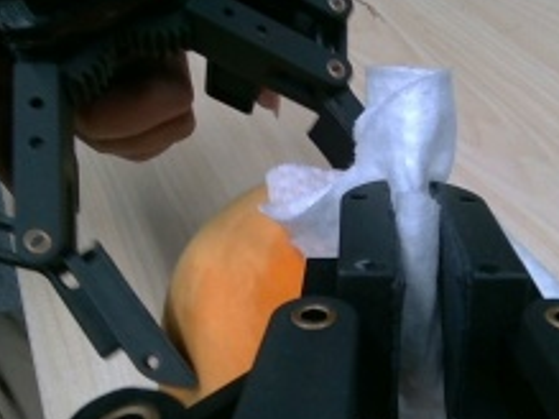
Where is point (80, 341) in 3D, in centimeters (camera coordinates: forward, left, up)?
(25.3, 8.4, -5.6)

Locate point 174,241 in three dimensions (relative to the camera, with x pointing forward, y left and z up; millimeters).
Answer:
(281, 50, -15)

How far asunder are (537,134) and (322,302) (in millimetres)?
260

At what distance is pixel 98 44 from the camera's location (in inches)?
5.99

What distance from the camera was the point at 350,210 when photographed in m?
0.090

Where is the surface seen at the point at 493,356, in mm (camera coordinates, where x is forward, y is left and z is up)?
(72, -29, -20)

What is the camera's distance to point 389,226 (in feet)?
0.275

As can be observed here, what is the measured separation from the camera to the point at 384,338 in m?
0.074

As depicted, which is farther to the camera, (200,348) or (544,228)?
(544,228)

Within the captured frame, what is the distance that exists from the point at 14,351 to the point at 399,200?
0.347m

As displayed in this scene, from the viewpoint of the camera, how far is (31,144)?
0.140m

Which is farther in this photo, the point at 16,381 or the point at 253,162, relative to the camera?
the point at 16,381

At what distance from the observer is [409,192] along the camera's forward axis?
3.78 inches

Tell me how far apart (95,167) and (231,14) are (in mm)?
196

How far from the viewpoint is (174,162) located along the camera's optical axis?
0.320 m

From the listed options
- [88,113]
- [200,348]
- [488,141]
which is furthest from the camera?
[488,141]

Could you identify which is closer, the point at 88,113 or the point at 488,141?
the point at 88,113

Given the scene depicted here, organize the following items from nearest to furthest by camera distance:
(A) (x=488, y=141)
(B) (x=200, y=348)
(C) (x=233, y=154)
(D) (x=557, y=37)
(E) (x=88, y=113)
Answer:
(B) (x=200, y=348)
(E) (x=88, y=113)
(A) (x=488, y=141)
(C) (x=233, y=154)
(D) (x=557, y=37)

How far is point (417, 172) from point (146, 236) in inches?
8.34

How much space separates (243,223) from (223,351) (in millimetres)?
30

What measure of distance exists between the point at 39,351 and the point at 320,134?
16.6cm

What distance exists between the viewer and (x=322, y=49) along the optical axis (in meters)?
0.155

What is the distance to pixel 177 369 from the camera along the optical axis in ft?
0.416
